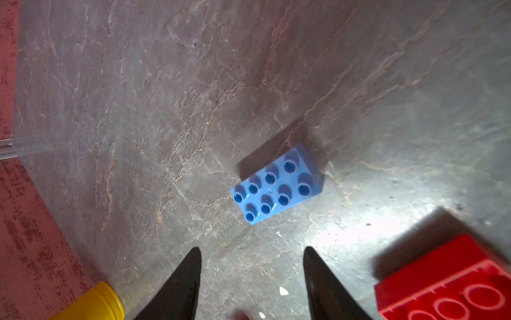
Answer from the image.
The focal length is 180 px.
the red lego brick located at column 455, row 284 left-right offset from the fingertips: right by 0.108 m
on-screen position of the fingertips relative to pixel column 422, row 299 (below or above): above
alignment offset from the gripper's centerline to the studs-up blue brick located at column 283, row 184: right by 0.020 m, then up by 0.017 m
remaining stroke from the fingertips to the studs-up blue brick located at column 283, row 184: 0.039 m
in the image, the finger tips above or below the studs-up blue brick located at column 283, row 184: below
